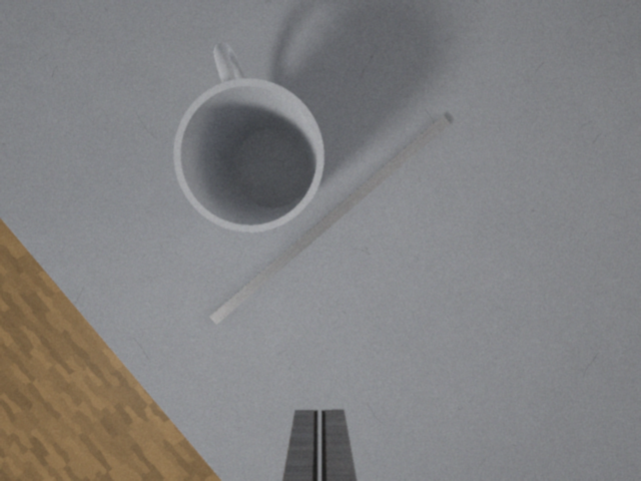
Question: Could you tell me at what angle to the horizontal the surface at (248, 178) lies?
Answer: About 0°

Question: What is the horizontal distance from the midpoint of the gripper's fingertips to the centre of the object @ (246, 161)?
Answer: About 115 millimeters

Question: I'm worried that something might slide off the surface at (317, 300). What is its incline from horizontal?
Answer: About 0°

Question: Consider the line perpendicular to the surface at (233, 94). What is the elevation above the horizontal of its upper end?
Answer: About 2°

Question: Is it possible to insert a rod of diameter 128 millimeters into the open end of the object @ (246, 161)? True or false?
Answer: False

